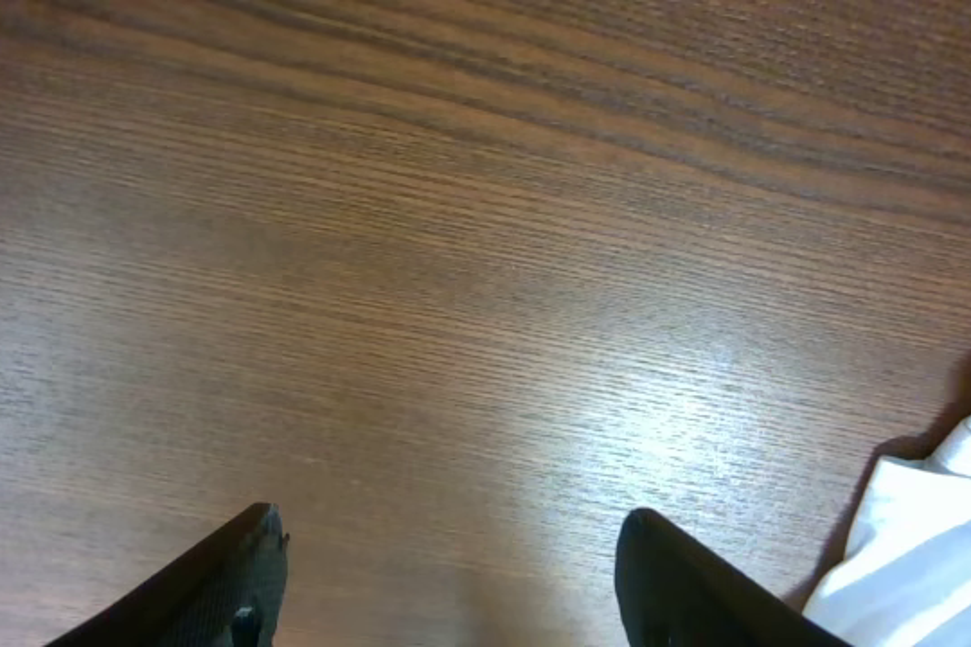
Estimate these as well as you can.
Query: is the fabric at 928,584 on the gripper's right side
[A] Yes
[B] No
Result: [A]
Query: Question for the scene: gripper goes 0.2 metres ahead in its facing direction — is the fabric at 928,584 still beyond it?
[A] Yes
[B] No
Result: [B]
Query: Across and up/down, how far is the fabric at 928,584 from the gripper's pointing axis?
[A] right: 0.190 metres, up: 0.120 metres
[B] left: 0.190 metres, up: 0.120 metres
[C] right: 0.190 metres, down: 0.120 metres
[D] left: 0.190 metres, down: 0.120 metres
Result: [C]
